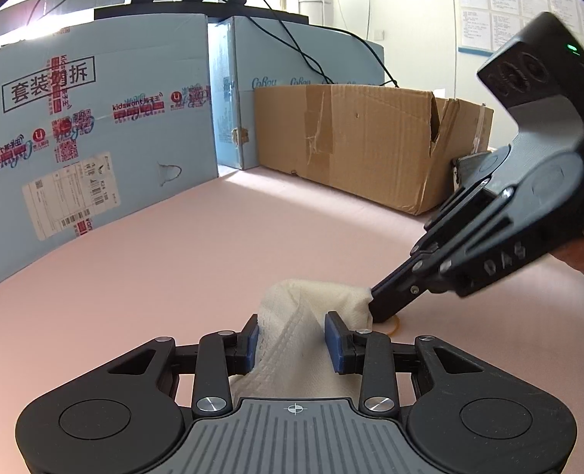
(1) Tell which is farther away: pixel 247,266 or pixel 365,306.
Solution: Pixel 247,266.
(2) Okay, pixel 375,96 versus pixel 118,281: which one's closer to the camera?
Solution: Pixel 118,281.
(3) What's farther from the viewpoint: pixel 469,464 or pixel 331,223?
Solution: Pixel 331,223.
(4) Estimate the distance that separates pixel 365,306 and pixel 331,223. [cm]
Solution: Around 14.8 cm.
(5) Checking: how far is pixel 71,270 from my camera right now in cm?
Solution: Around 23.5 cm.
